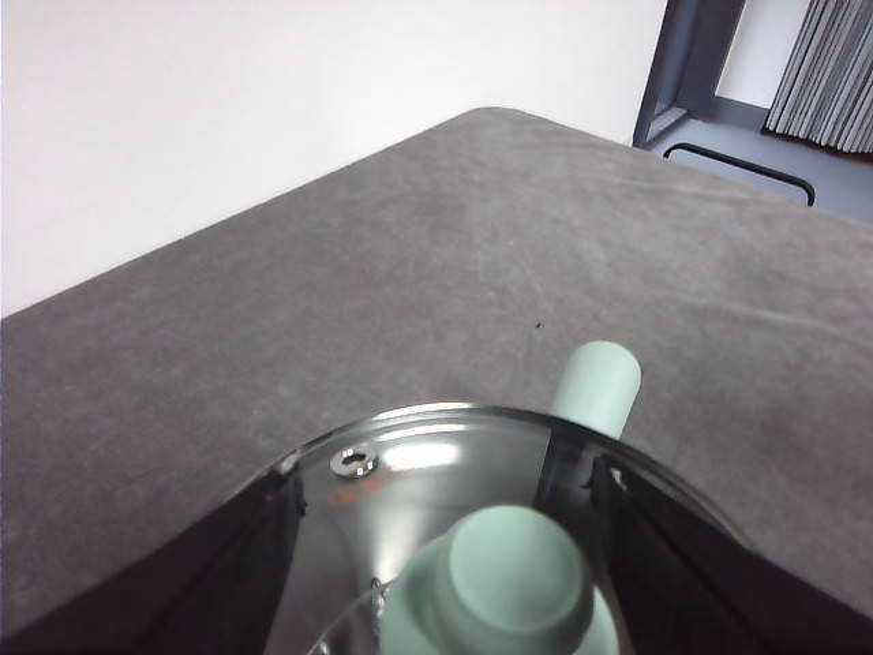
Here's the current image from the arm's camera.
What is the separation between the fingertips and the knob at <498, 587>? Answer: 0.9 in
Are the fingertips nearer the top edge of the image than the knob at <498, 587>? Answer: yes
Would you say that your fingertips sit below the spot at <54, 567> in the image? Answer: no
